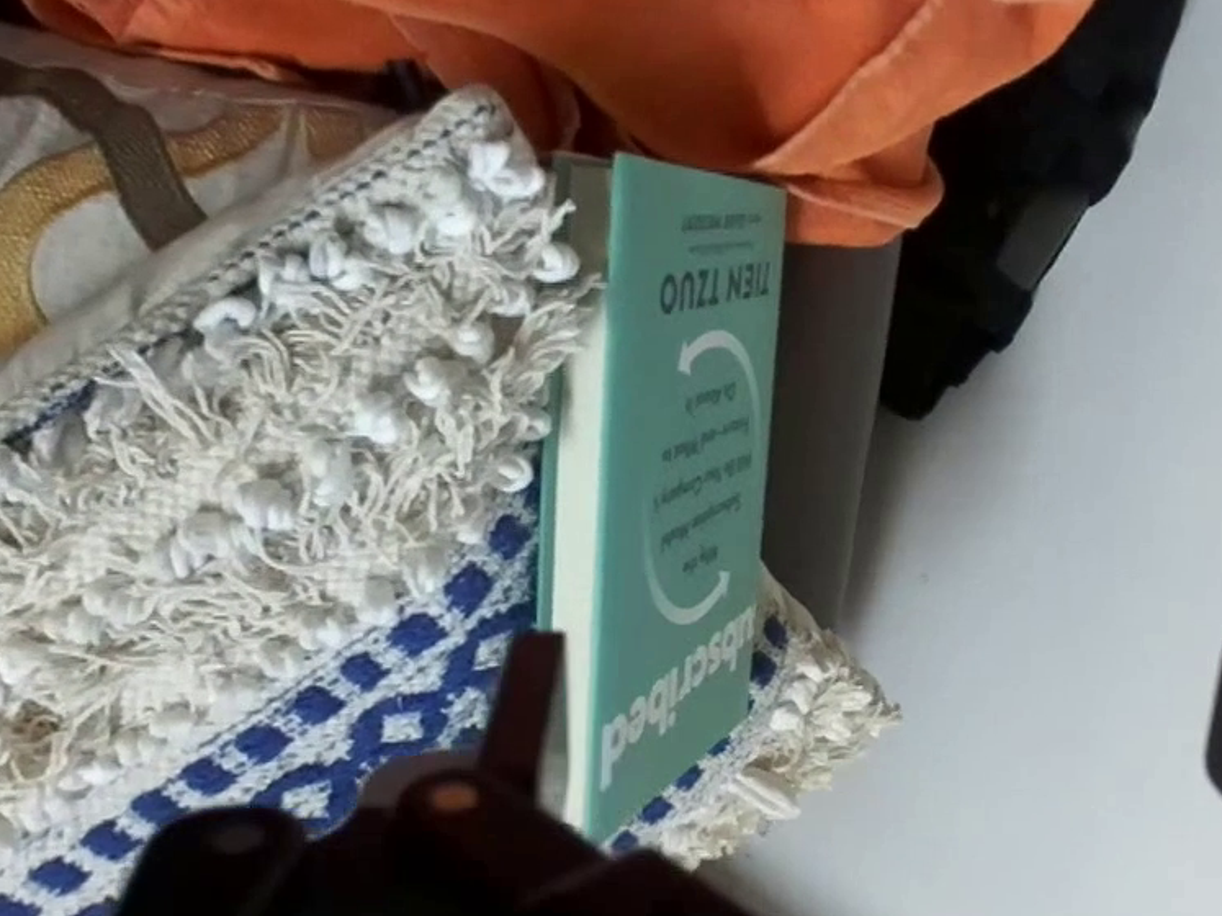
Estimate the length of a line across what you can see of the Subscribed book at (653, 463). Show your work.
Real size ≈ 23.8 cm
Opposite edges: (632, 820), (672, 165)
Size in pixels = sqrt((672 - 632)^2 + (820 - 165)^2) = 656 px
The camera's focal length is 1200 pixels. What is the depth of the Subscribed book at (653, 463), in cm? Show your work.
Distance = focal length * real size / size in pixels = 1200 * 23.8 / 656 = 43.5 cm
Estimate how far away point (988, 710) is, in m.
0.917
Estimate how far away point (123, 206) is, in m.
0.396
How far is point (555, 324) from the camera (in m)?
0.362
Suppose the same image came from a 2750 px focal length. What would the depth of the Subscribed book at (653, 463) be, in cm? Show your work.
Distance = focal length * real size / size in pixels = 2750 * 23.8 / 656 = 99.8 cm
